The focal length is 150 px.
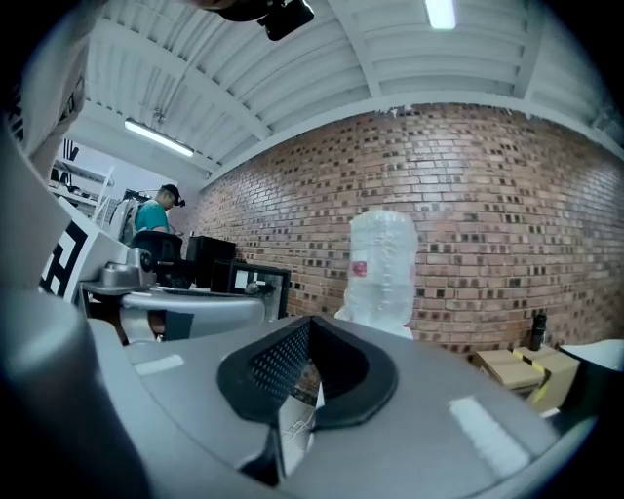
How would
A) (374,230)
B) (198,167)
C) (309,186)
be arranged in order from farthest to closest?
(198,167)
(309,186)
(374,230)

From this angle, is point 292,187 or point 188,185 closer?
point 292,187

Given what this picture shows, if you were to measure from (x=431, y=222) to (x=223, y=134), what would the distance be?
2.812 metres

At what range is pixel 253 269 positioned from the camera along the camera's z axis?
2.757 feet

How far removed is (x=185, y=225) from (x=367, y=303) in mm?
4098

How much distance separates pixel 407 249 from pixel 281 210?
104.1 cm

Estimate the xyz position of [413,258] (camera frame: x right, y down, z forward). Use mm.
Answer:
(354, 43, 458)

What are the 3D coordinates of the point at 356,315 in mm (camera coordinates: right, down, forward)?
(149, 236, 468)

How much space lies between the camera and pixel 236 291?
79.6 centimetres

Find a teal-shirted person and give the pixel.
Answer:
(155, 215)

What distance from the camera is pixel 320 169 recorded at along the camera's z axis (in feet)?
3.636

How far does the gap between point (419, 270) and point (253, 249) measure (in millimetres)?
1317

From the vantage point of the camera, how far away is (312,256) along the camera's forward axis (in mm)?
1007

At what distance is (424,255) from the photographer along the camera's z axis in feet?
2.205

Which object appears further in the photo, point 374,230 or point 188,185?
point 188,185

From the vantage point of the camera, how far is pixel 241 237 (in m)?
1.476

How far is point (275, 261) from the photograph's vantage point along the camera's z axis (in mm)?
1171

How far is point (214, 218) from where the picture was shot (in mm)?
1955
